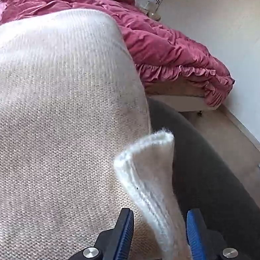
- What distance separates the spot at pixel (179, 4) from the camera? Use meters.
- around 2.66 m
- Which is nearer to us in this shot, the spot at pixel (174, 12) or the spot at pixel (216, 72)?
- the spot at pixel (216, 72)
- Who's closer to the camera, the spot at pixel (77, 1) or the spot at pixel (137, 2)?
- the spot at pixel (77, 1)
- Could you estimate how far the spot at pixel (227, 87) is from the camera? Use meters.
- around 1.49 m
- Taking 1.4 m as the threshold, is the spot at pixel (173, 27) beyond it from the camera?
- yes
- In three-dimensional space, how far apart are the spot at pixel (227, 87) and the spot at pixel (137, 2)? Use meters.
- around 2.01 m
